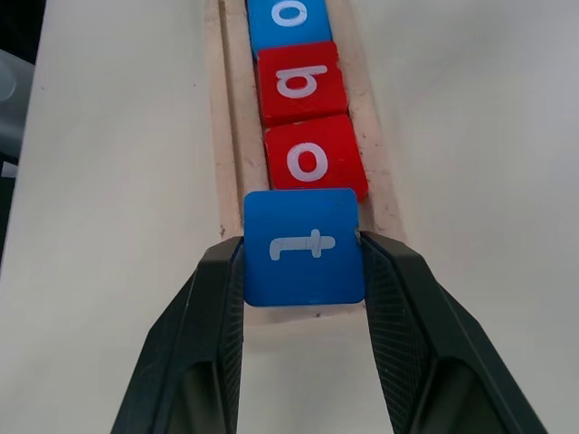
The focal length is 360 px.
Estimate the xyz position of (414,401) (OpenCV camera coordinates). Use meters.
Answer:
(0.024, 0.033, 0.064)

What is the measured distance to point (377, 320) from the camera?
0.280ft

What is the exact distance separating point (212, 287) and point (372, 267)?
3.8cm

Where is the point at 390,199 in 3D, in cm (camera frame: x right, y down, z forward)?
(3.6, -0.6, 12.2)

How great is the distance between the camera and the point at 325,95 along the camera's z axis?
0.402ft

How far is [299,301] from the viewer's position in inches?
3.59

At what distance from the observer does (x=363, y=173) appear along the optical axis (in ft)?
0.380

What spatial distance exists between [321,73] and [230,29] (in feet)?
0.154

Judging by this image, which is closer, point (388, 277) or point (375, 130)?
point (388, 277)

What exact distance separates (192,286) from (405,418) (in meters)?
0.049

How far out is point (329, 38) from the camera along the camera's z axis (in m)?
0.133

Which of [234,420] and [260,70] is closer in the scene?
[234,420]

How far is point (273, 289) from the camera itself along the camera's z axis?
0.091 meters

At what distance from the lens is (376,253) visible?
0.082m

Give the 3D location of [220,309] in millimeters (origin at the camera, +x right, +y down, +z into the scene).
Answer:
(-12, 17, 66)

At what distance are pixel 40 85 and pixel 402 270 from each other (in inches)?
7.65

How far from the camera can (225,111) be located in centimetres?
13.2

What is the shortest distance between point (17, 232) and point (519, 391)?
0.598ft

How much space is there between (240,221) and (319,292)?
0.041 m

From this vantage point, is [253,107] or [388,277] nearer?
[388,277]

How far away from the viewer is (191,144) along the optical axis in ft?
0.512
